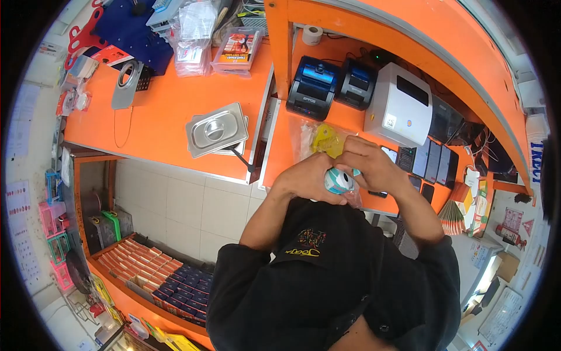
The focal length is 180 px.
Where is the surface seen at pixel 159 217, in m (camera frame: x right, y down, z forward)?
(-1.167, 0.359, 1.413)

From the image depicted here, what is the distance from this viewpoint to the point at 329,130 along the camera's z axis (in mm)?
478

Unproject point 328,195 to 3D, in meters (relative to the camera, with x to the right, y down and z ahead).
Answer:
(0.083, 0.027, 0.306)

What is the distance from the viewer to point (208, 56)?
0.48 meters

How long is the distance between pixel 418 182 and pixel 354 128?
33.5 cm

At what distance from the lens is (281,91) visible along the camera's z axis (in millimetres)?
536

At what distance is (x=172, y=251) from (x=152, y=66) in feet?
5.23

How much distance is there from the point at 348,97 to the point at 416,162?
1.171 ft

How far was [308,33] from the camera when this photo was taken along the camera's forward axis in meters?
0.46

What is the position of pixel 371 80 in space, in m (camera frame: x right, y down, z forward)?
(0.288, -0.317, 0.453)

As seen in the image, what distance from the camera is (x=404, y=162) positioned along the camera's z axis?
54.1 centimetres

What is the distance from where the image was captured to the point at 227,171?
2.901 ft

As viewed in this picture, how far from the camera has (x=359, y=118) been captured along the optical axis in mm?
536

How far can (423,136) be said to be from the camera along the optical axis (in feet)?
1.28

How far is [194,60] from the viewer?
1.483 feet
